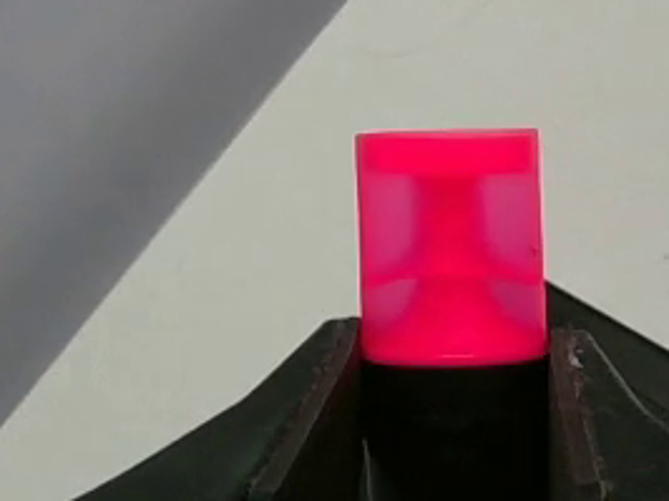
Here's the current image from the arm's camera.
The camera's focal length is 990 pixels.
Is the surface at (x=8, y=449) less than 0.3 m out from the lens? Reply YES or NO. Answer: NO
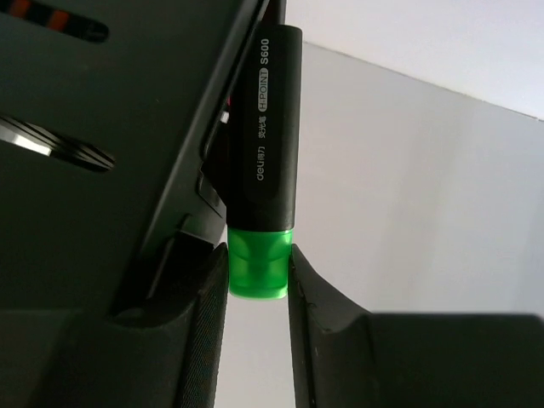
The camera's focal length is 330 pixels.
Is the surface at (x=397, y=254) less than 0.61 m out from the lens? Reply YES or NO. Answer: YES
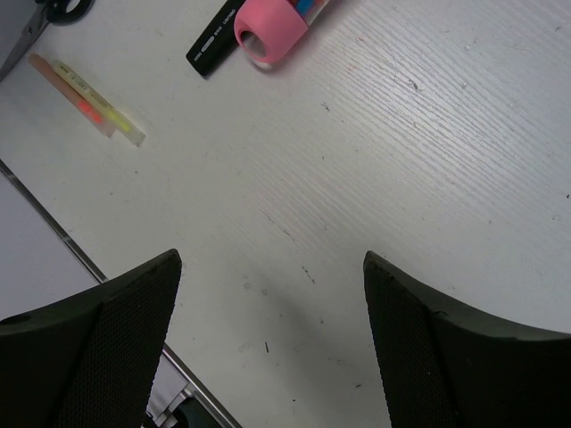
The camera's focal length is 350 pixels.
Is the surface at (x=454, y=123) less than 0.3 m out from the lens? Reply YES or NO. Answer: YES
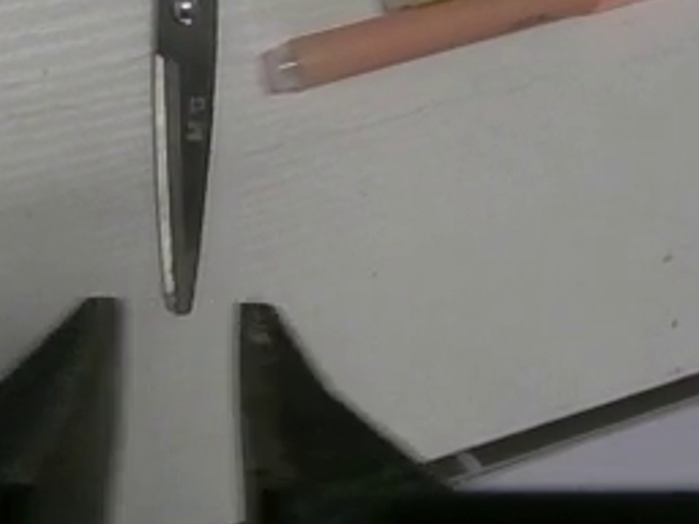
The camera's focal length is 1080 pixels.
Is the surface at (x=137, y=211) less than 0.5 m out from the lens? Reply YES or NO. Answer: YES
